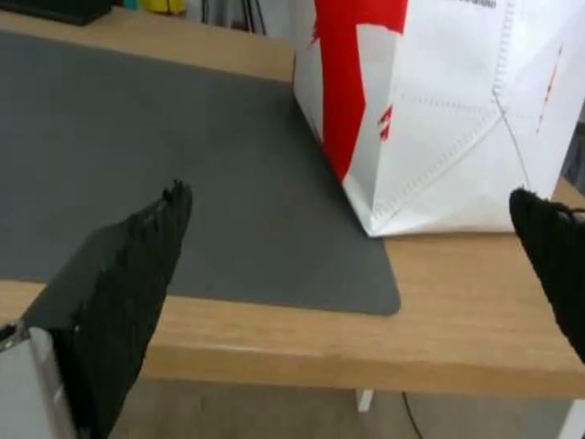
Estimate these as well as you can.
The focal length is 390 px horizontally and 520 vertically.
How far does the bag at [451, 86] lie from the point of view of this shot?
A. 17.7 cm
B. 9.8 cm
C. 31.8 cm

C

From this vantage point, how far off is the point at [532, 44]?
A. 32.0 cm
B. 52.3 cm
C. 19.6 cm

A

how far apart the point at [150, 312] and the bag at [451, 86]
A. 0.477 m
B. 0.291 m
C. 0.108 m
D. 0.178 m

B

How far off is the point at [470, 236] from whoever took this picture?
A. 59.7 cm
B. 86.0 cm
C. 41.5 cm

C

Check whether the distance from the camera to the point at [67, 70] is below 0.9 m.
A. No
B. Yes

B

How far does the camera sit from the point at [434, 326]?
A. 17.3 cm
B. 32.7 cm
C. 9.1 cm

B

